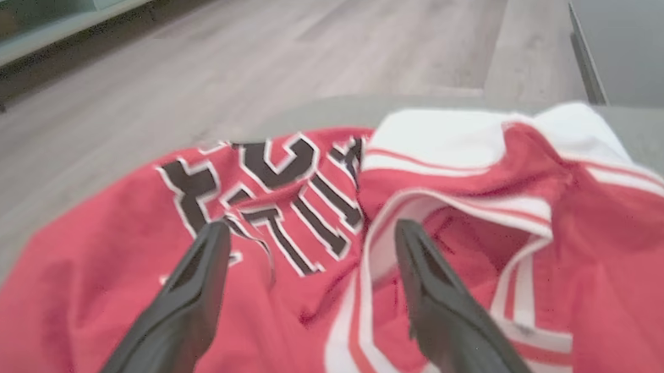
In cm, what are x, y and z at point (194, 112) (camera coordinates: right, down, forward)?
(-40.1, -21.5, 119.8)

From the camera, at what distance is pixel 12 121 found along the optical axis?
1.28m

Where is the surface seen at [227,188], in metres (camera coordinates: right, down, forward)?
(-0.058, 0.001, 0.230)

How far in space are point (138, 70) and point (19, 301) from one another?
157.4cm

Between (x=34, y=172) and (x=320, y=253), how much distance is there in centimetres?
112.4

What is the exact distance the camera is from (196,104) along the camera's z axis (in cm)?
124.4

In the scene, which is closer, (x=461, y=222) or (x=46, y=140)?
(x=461, y=222)

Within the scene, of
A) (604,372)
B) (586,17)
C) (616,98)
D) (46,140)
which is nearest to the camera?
(604,372)

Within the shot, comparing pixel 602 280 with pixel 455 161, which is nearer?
pixel 602 280

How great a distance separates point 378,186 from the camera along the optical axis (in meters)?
0.19

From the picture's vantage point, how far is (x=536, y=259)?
150 mm

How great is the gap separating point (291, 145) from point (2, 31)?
183.0cm

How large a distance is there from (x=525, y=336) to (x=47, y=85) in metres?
1.83

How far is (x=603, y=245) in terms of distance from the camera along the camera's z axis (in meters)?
0.16

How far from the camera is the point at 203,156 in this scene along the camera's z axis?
0.740 ft

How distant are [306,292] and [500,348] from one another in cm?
10.6

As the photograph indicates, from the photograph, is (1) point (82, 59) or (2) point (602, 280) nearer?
(2) point (602, 280)

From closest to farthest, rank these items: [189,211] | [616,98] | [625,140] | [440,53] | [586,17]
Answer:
[189,211] → [625,140] → [616,98] → [586,17] → [440,53]

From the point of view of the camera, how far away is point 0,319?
0.15 metres

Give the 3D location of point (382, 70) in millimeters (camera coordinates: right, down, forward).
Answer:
(155, -357, 1298)

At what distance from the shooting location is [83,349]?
134 millimetres

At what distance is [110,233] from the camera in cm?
17.0

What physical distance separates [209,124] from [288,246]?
100.2cm
